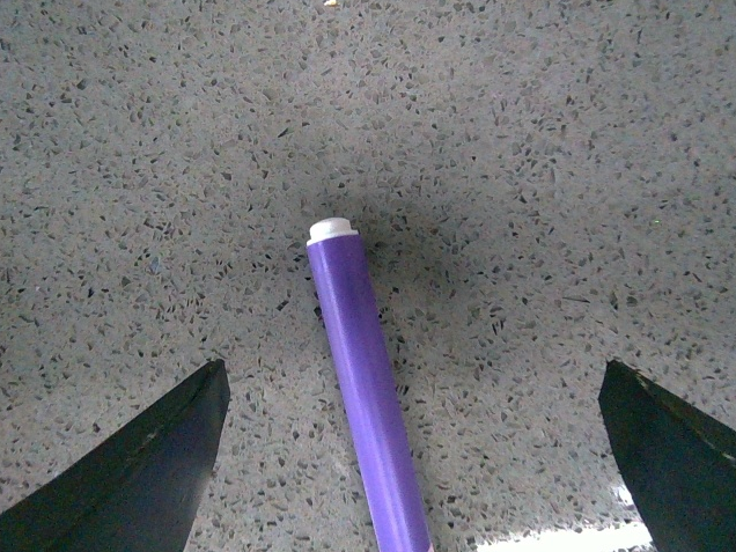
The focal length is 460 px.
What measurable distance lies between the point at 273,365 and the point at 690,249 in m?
0.135

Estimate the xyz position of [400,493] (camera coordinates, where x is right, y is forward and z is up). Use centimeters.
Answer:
(0.9, 13.0, -6.2)

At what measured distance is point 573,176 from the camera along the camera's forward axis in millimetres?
144

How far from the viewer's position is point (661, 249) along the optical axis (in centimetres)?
14.3

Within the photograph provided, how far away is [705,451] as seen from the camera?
0.236ft

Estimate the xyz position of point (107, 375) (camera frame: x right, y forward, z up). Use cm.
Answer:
(-8.1, 14.2, -3.1)

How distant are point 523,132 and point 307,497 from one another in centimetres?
13.1

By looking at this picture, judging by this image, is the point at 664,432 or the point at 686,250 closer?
the point at 664,432

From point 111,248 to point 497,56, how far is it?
0.135 m

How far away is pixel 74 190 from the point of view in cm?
14.5

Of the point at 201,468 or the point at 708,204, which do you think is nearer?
the point at 201,468

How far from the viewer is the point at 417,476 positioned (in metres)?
0.140

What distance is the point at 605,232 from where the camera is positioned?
14.4 centimetres

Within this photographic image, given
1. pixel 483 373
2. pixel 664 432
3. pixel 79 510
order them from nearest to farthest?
pixel 79 510 < pixel 664 432 < pixel 483 373

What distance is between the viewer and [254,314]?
143 mm

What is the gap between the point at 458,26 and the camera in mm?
147

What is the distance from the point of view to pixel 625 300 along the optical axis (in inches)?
5.62

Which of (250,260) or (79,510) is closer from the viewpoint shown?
(79,510)

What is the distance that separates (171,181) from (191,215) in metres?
0.013

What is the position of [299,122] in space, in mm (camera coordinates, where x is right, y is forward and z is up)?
(-22, 145, 48)

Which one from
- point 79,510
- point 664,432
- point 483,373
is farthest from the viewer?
point 483,373

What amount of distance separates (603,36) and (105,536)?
17.8 cm

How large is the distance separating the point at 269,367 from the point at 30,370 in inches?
2.94
